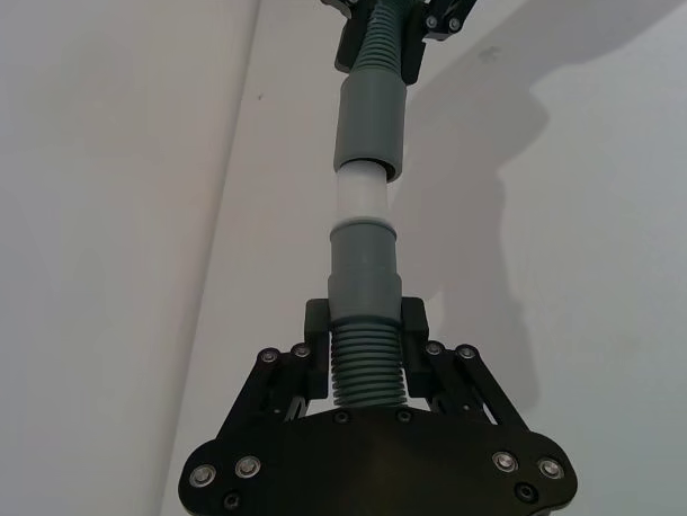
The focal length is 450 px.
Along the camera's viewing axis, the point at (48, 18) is 328 millimetres out.
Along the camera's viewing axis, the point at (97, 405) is 302 millimetres out.
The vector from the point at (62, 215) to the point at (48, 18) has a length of 152 millimetres.
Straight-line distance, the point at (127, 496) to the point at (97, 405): 65 millimetres.
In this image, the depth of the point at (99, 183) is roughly 338 millimetres.
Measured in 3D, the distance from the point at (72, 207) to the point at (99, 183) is 35 millimetres.
